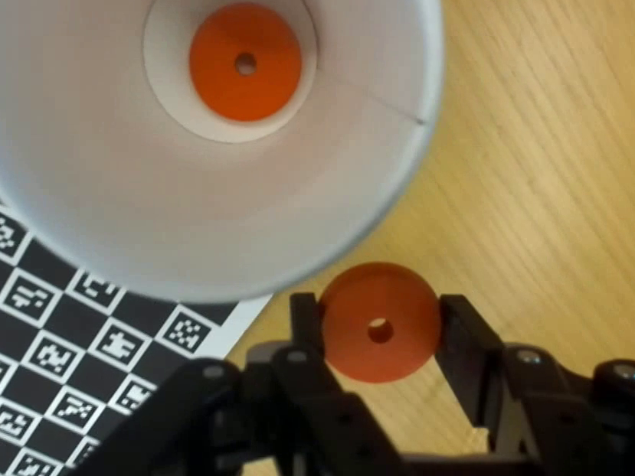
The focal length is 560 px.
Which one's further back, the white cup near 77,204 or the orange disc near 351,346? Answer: Of the white cup near 77,204 and the orange disc near 351,346, the one farther from the camera is the orange disc.
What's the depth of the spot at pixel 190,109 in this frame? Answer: The spot at pixel 190,109 appears at a camera distance of 19.6 centimetres.
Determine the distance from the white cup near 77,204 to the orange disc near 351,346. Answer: The vector from the white cup near 77,204 to the orange disc near 351,346 has a length of 8.9 centimetres.
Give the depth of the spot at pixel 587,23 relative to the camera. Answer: The spot at pixel 587,23 lies at roughly 20.2 centimetres from the camera.
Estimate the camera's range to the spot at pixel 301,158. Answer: The camera is separated from the spot at pixel 301,158 by 16.0 centimetres.
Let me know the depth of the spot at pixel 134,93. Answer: Judging by eye, the spot at pixel 134,93 is 18.1 centimetres from the camera.
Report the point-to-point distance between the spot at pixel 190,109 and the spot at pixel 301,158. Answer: The spot at pixel 190,109 and the spot at pixel 301,158 sit about 5.9 centimetres from each other.
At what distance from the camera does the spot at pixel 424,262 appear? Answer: The spot at pixel 424,262 has a depth from the camera of 23.0 centimetres.
